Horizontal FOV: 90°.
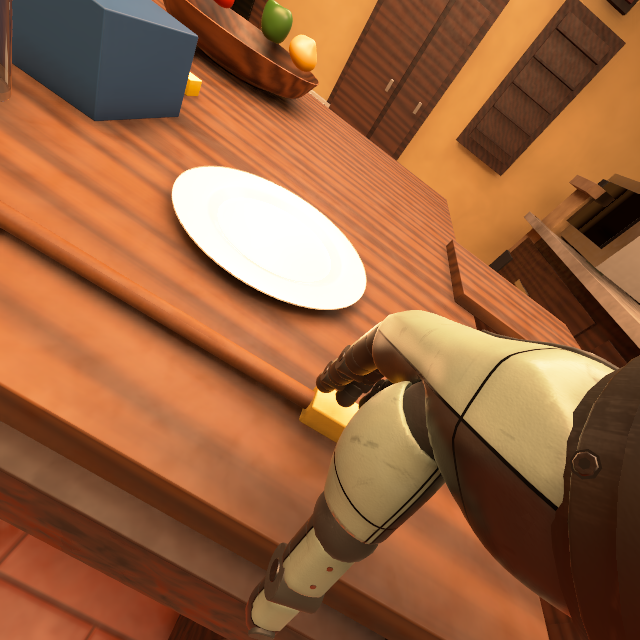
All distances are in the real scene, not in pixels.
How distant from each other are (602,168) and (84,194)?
377.4cm

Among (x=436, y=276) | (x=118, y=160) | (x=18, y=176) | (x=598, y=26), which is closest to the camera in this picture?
(x=18, y=176)

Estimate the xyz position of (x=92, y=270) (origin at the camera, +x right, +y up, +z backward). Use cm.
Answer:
(-16.0, 3.5, -22.5)

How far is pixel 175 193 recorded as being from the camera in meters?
0.338

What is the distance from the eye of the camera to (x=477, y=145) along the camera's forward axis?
2796 millimetres

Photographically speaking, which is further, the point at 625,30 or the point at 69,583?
the point at 625,30

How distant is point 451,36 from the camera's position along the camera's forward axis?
2443mm

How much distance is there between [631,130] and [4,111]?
3819 mm

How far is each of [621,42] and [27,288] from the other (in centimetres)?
365.0

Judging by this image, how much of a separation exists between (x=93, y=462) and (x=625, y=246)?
260.1 cm

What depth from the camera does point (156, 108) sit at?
446 millimetres

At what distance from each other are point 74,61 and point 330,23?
324.0 cm

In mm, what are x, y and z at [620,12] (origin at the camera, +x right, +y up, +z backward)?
(2067, 2115, -2204)

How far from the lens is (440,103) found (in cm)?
278.2

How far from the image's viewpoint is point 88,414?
18.2cm

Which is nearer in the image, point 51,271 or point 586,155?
point 51,271

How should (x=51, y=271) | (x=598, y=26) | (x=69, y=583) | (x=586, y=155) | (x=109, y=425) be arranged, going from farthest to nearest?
(x=586, y=155)
(x=598, y=26)
(x=69, y=583)
(x=51, y=271)
(x=109, y=425)

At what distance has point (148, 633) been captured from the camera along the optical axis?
717 millimetres

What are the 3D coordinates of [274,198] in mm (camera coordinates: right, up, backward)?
(-66, 176, -465)

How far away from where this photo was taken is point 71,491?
0.641ft

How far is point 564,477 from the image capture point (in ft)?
0.159

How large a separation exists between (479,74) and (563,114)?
758 mm
